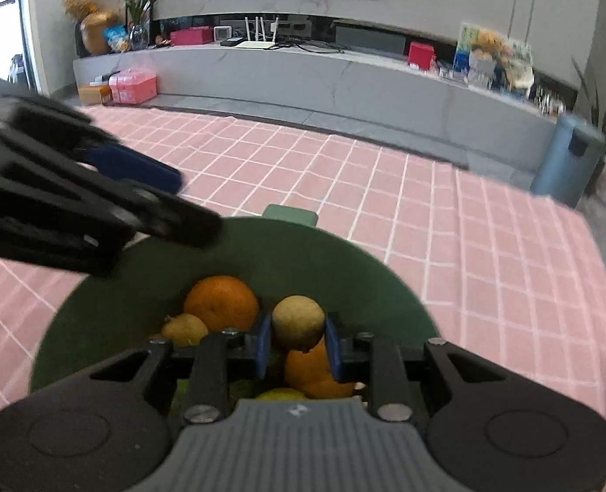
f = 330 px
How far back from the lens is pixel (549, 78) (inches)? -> 47.3 in
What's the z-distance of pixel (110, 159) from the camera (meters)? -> 0.138 m
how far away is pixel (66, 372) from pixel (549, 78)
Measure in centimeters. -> 204.3 cm
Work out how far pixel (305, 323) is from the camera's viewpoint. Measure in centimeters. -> 13.9 cm
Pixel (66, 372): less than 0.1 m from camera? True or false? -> false
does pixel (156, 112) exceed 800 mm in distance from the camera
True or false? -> false
